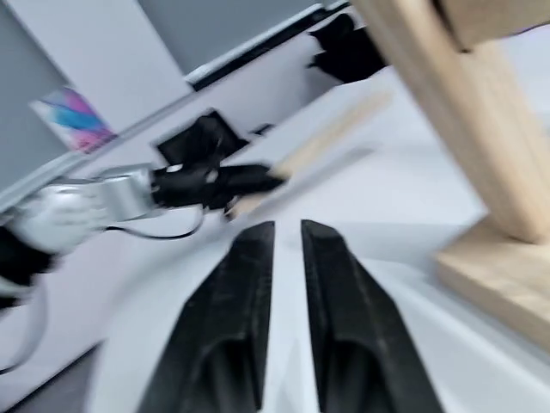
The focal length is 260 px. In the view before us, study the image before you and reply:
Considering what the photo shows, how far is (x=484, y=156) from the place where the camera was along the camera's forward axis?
11.0cm

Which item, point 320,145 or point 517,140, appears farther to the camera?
point 320,145

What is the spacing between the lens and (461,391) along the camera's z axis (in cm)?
11.3

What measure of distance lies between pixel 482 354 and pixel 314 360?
0.339ft

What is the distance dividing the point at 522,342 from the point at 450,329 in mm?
28

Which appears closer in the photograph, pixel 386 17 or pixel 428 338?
pixel 386 17

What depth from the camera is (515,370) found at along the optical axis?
4.28 inches

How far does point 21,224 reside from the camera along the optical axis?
23.2cm

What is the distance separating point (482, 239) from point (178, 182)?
0.877 ft

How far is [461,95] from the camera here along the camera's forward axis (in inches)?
3.93

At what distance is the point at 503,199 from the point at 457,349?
74 mm

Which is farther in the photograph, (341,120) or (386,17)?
(341,120)

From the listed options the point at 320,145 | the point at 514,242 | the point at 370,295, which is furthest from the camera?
the point at 320,145

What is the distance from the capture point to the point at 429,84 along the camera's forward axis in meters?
0.105

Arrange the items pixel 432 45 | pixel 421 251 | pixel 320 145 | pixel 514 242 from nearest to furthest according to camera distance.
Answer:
pixel 432 45 → pixel 514 242 → pixel 421 251 → pixel 320 145

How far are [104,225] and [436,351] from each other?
29.9 cm

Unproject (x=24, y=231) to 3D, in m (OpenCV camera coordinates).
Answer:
(-0.229, 0.011, 0.233)

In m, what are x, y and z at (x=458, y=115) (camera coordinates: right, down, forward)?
(0.072, -0.041, 0.105)

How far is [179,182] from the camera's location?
0.285 metres

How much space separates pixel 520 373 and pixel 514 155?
0.092 meters

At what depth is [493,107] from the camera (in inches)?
4.06

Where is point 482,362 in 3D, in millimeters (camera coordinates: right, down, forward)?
(92, 65, 117)

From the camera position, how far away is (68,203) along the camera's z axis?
0.241 metres
